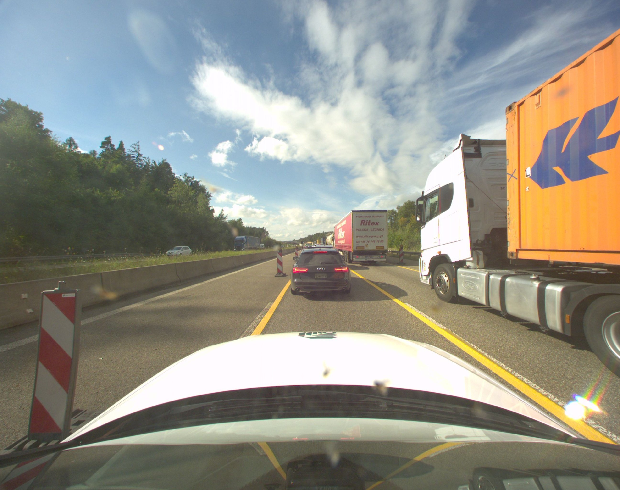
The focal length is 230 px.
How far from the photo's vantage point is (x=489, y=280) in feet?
14.6

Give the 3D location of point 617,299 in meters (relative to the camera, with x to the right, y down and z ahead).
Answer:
(3.33, 0.61, 2.54)

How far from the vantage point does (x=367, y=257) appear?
55.0 feet

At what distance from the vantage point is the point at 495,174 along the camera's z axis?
536cm

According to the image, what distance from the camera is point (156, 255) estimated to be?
116 feet

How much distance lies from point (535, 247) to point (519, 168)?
1.28 meters

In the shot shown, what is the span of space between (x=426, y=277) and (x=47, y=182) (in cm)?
3463

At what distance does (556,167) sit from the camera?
10.5 ft

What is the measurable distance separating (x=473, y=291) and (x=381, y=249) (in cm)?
1165

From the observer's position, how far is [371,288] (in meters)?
8.02

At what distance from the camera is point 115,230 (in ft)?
107

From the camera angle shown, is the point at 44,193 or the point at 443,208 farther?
the point at 44,193

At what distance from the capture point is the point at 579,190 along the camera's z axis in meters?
2.95

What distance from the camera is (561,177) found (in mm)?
3164

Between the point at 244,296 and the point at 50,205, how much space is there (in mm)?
27829

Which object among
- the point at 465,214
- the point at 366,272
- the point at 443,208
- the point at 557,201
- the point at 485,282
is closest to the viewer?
the point at 557,201

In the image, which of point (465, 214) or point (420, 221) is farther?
point (420, 221)

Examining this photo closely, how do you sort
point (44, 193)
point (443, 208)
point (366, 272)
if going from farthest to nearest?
1. point (44, 193)
2. point (366, 272)
3. point (443, 208)

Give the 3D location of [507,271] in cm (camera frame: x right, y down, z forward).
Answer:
(375, 53, 450)

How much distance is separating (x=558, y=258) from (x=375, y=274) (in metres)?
8.90

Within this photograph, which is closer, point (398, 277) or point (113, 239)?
point (398, 277)

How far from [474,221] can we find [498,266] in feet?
4.26

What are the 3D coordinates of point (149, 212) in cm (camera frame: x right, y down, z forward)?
(-2875, -528, 4040)
